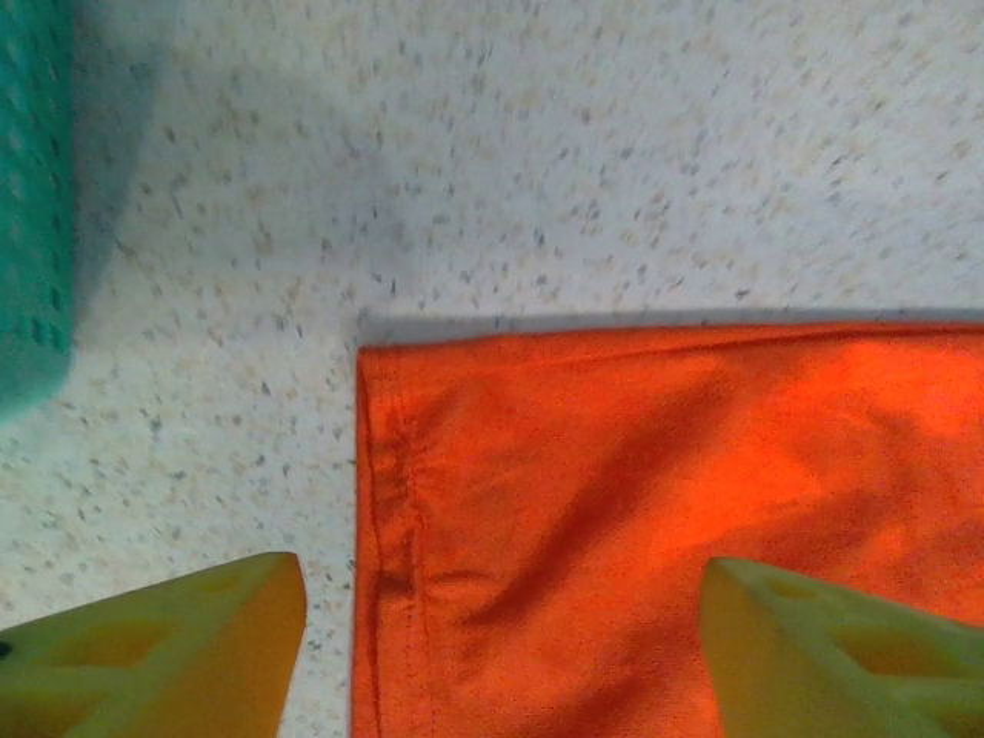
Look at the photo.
Left/right direction to push the teal basket @ (36, 26) to the orange cloth @ (555, 483): right.
Toward the orange cloth @ (555, 483), the teal basket @ (36, 26) must move in the image in this vertical direction: down.
